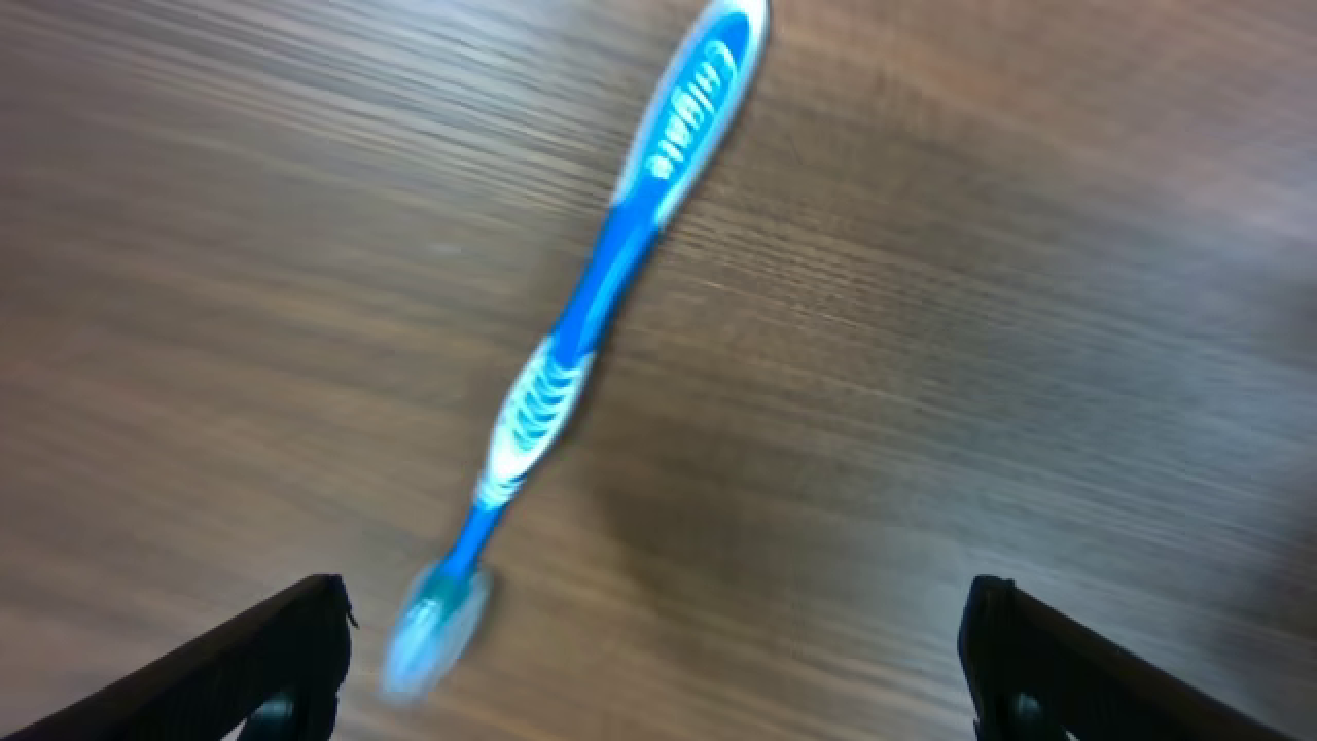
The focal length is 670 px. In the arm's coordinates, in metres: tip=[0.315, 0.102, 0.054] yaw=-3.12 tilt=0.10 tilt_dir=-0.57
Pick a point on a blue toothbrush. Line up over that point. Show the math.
Blue toothbrush: at (710, 68)
Spot straight below the gripper: (680, 404)
Error right in the picture: about 0.005 m
Error up in the picture: about 0.072 m
Picture right, in the arm's axes = (cos(yaw), sin(yaw)) = (cos(-3.12), sin(-3.12)) = (-1.000, -0.022)
Picture up, in the arm's axes = (-sin(yaw), cos(yaw)) = (0.022, -1.000)
Move = error right * picture right + error up * picture up = 0.005 * (-1.000, -0.022) + 0.072 * (0.022, -1.000) = (-0.003, -0.072) m
Target = tip + move = (0.315, 0.102) + (-0.003, -0.072) = (0.312, 0.030) m
Length of the move = sqrt((-0.003)^2 + (-0.072)^2) = 0.072 m
Lined up to begin with (within 0.02 m)? 0.072 >= 0.02, so no
